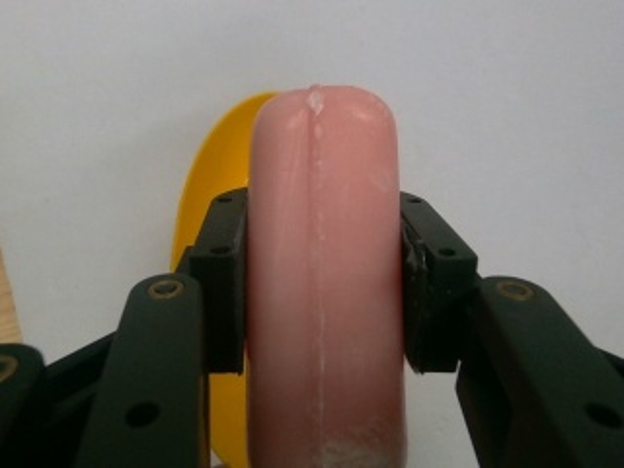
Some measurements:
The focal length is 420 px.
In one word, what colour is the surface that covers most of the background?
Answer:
White
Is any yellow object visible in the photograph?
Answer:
Yes, a yellow object with a curved edge is visible.
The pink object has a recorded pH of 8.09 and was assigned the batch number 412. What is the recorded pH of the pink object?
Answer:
pH 8.09
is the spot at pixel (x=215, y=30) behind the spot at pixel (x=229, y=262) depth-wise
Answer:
Yes.
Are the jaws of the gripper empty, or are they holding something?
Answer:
Holding a pink object
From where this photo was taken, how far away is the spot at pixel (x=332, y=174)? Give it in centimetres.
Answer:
Around 7.0cm.
